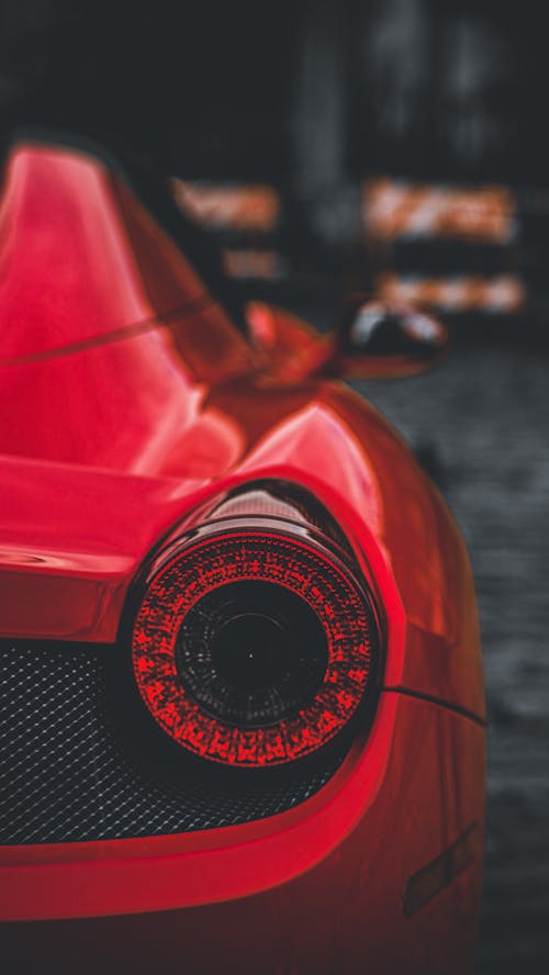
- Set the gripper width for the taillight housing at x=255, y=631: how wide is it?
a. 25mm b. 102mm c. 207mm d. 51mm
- c. 207mm
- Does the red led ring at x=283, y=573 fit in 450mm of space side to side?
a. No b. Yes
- b. Yes
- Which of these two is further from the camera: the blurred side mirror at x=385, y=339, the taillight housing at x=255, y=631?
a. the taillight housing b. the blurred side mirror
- b. the blurred side mirror
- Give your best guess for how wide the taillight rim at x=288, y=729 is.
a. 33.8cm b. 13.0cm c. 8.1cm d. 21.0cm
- d. 21.0cm
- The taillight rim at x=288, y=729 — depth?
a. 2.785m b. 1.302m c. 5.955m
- b. 1.302m
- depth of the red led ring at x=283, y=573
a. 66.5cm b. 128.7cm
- b. 128.7cm
